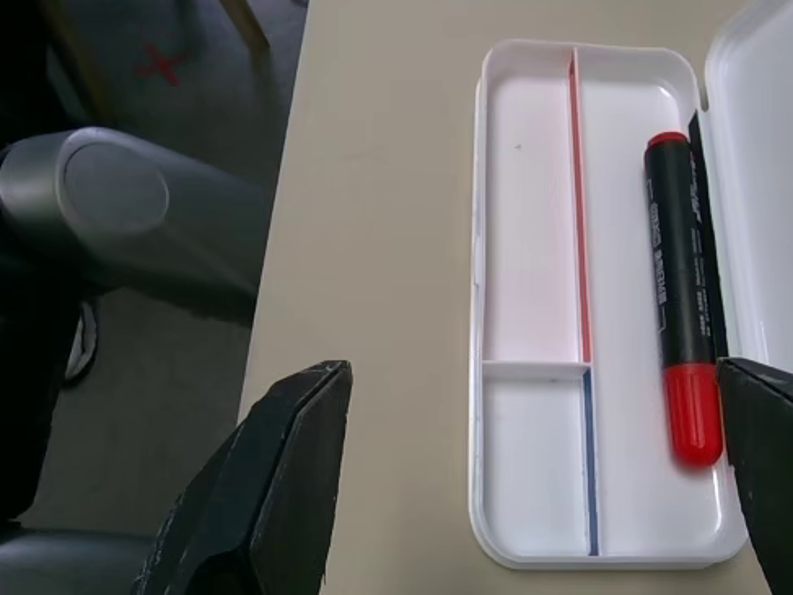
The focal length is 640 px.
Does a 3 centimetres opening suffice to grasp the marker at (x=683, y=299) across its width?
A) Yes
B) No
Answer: A
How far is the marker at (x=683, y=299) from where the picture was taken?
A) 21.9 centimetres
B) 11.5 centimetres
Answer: A
